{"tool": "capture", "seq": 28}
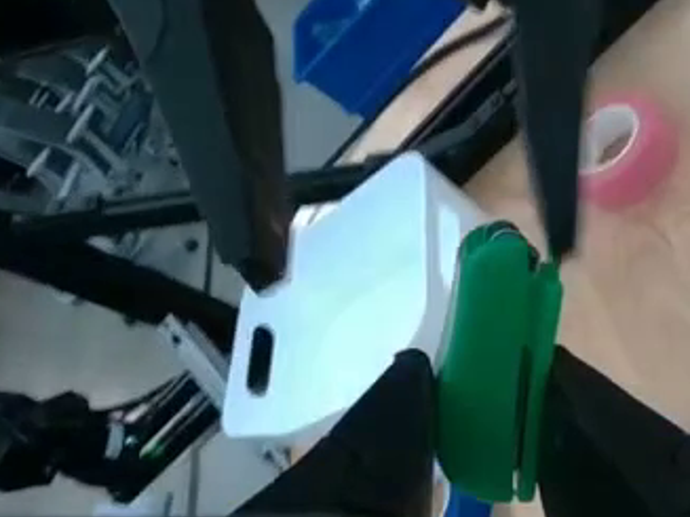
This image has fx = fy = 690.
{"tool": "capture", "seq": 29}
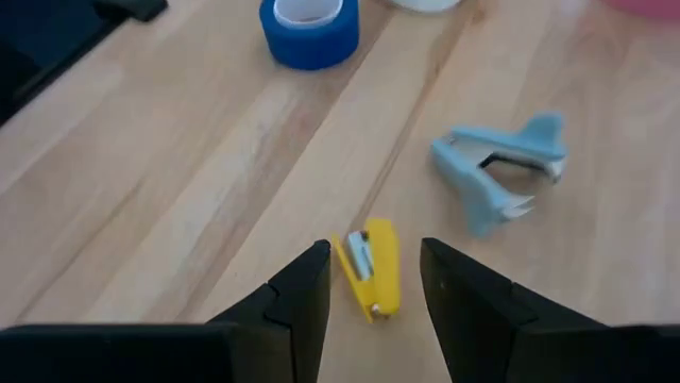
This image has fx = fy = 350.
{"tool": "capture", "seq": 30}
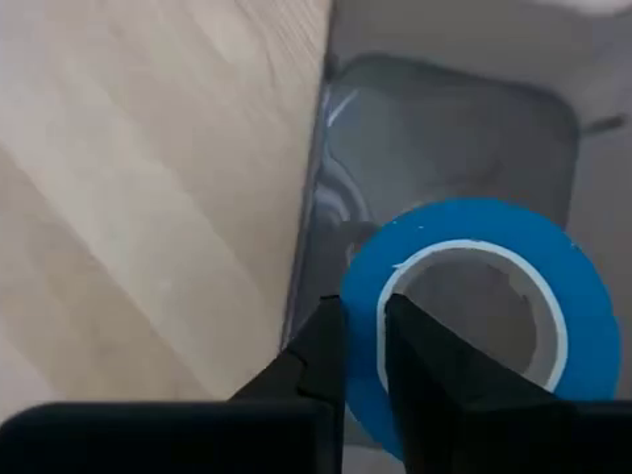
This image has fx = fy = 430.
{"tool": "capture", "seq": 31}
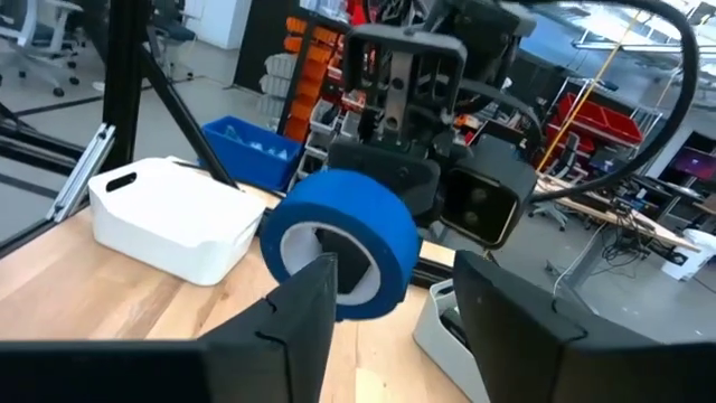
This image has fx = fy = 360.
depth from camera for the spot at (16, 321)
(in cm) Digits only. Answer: 34.5
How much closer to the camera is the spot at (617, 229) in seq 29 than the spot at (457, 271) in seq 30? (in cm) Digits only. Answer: 4.5
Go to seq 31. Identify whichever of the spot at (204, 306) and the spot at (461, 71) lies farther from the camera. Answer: spot at (204, 306)
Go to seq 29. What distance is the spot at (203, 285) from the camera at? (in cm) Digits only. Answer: 15.3
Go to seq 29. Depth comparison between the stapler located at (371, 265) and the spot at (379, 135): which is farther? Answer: spot at (379, 135)
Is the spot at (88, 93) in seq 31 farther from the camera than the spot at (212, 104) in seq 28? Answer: Yes.
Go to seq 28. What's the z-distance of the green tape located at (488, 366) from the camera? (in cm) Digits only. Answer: 9.4
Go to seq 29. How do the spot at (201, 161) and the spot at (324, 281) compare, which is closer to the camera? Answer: spot at (324, 281)
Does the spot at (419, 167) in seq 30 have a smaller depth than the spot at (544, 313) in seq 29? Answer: No.
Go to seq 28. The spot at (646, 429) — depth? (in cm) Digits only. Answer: 7.2
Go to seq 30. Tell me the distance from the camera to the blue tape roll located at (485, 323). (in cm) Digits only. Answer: 19.7
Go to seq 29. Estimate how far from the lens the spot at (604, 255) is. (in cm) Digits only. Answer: 14.5
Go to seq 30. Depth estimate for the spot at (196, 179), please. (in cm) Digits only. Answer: 18.3
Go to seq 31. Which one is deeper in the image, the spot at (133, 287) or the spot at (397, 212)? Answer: spot at (133, 287)
